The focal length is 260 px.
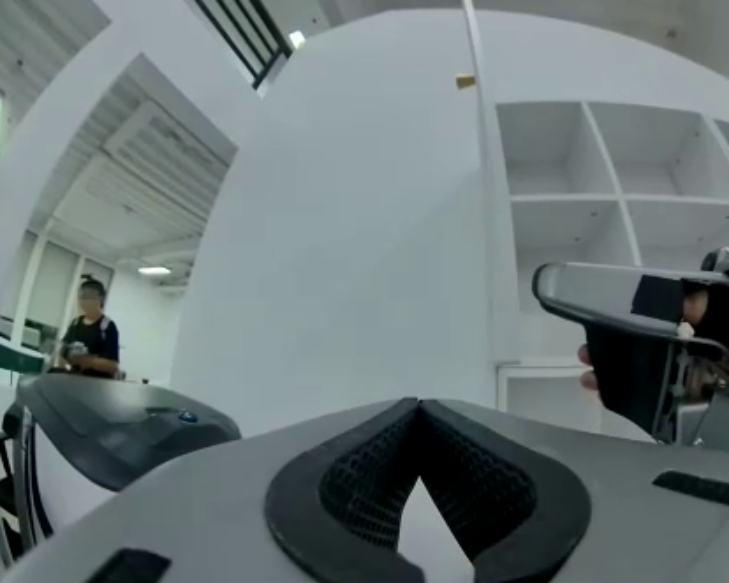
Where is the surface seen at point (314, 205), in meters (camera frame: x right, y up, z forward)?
(-0.199, 0.329, 1.001)

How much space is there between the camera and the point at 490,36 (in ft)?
3.164

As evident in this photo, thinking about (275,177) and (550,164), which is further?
(275,177)

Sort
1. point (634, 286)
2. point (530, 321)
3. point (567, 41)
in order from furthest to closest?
point (567, 41) > point (530, 321) > point (634, 286)

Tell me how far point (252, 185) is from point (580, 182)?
134.3cm

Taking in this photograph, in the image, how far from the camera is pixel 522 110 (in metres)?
0.523

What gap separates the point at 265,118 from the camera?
4.680ft

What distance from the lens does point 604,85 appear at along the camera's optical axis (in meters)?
0.640

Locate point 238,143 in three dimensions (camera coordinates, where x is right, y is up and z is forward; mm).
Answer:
(-787, 869, 1434)

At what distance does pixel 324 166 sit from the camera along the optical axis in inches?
41.36

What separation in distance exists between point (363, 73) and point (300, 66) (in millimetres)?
708

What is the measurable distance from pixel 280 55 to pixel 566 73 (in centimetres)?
219.0

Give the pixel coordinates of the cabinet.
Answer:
(617, 173)

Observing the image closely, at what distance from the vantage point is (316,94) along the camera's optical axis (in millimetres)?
1298

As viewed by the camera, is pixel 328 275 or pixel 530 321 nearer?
pixel 530 321

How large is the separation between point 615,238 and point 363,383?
2.332 feet

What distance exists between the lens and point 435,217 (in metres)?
0.778

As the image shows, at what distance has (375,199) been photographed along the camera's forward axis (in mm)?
888
